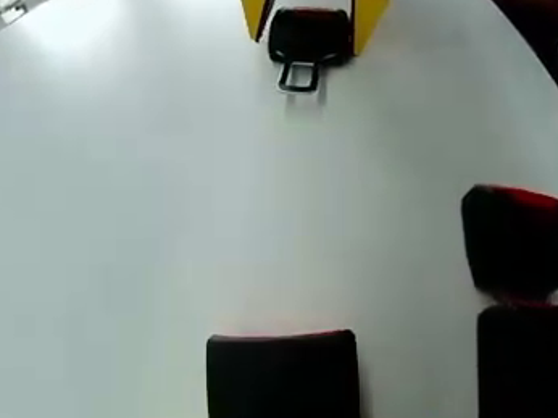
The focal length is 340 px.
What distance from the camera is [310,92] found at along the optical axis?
0.658 ft

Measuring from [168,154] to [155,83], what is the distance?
0.07 metres

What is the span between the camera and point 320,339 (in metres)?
0.10

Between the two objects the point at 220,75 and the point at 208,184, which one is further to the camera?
the point at 220,75

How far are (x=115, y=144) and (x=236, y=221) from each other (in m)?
0.10

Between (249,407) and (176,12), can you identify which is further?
(176,12)

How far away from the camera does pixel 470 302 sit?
0.14 m

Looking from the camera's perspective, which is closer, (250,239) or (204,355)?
(204,355)

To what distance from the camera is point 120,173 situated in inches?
7.34

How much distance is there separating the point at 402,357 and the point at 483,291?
52 mm

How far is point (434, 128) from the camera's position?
7.20 inches

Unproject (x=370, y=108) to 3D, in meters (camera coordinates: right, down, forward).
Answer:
(0.053, -0.061, 0.192)

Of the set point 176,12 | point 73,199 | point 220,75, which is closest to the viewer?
point 73,199

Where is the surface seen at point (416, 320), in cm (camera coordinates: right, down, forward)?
(6.0, 4.6, 13.4)

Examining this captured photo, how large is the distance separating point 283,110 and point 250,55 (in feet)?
0.21

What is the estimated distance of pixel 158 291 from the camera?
0.15 m

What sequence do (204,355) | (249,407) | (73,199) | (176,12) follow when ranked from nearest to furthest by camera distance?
(249,407) → (204,355) → (73,199) → (176,12)

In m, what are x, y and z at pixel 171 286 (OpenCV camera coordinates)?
(-0.050, 0.035, 0.151)

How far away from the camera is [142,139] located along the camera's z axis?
0.20 meters

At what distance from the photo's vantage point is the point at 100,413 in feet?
0.41

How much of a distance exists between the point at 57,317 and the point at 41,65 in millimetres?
290

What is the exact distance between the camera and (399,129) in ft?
0.60

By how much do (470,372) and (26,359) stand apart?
229mm
